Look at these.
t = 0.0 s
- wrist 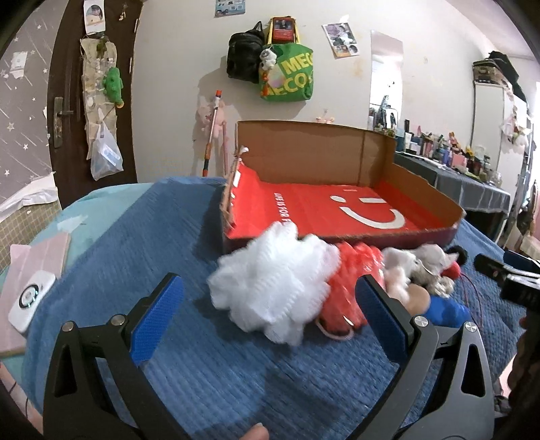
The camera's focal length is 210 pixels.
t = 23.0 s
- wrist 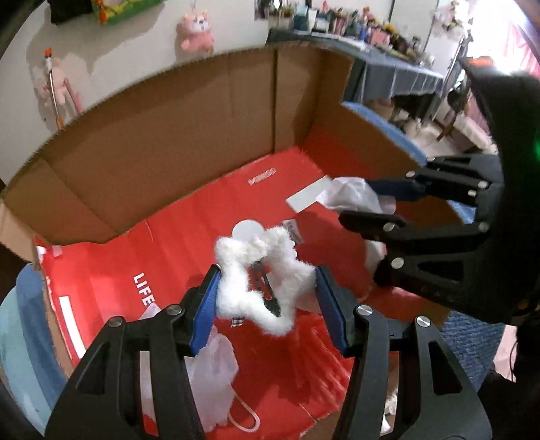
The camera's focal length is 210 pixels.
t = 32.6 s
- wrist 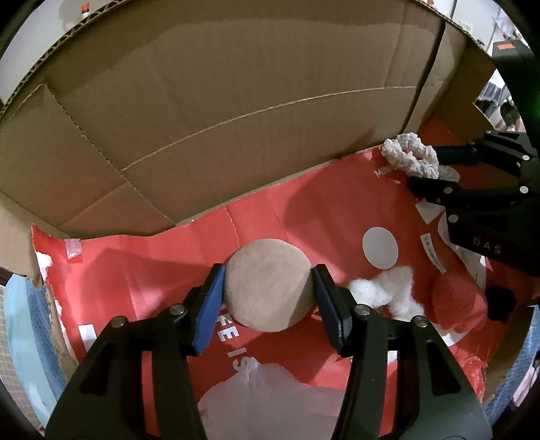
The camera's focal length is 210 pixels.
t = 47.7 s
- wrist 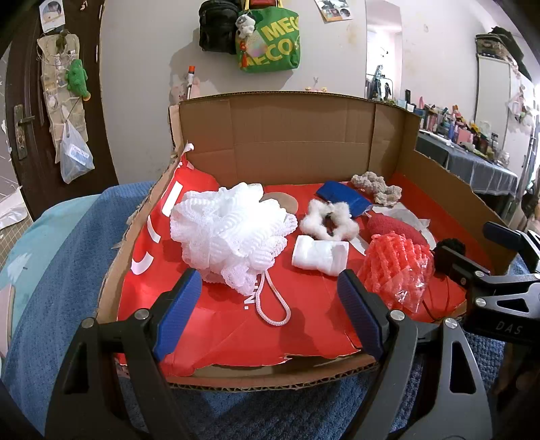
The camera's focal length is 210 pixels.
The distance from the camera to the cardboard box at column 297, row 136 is 27.0 centimetres.
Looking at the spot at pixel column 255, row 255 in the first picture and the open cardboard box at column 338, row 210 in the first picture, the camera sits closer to the spot at pixel column 255, row 255 in the first picture.
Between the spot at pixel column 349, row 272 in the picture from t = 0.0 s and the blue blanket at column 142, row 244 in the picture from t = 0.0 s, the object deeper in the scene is the blue blanket at column 142, row 244 in the picture from t = 0.0 s.
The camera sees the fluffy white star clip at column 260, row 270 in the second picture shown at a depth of 17.9 centimetres.
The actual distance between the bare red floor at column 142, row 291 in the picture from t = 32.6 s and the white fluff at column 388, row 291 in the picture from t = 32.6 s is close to 15.1 centimetres.
